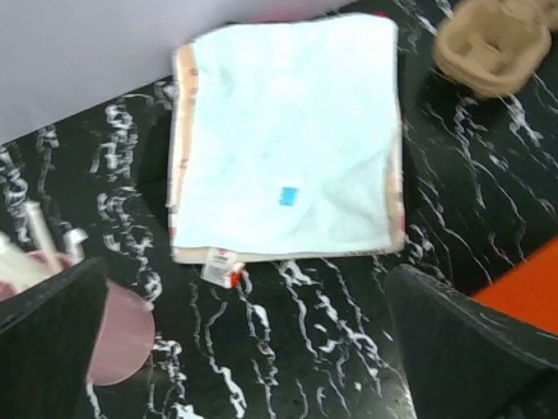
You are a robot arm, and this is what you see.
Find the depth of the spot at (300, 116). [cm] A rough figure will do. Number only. 56
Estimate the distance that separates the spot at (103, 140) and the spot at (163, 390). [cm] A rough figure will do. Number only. 32
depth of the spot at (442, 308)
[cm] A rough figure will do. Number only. 11
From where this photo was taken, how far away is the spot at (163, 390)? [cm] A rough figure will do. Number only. 51
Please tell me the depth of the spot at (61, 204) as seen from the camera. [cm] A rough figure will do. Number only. 60
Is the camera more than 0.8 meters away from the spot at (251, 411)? No
